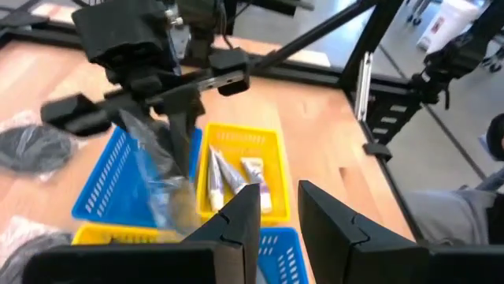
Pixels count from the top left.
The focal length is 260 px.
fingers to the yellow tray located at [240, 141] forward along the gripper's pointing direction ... 28.0 centimetres
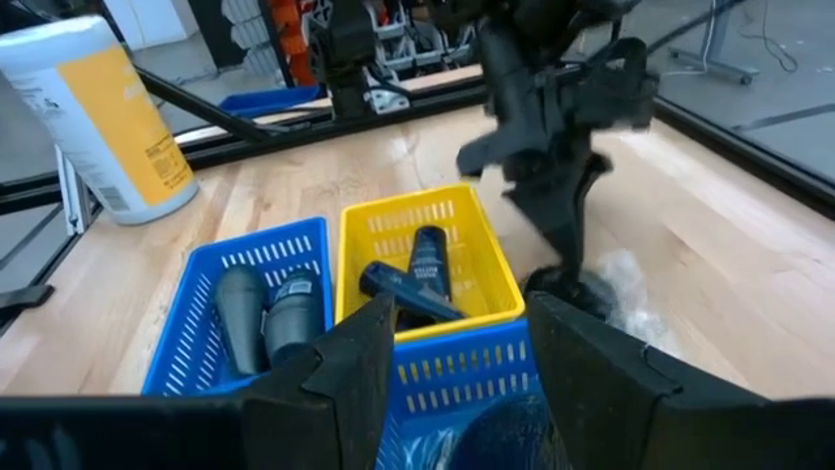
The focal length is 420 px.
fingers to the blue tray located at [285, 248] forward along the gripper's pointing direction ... 23.5 centimetres
